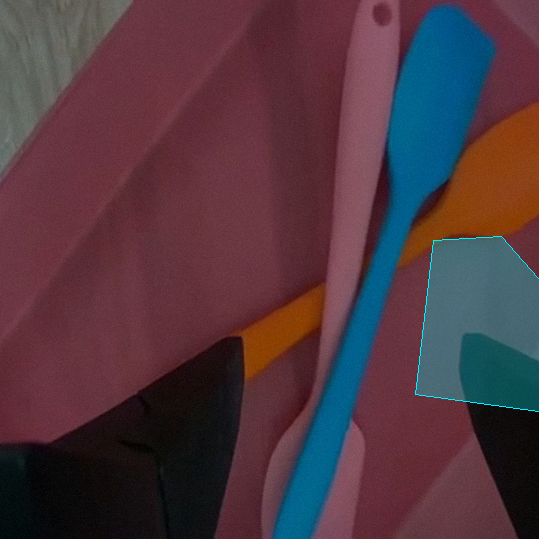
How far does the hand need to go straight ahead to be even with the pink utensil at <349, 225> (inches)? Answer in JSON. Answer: {"answer_in": 2.7}
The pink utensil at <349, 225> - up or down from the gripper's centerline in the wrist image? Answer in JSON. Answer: {"answer": "up"}
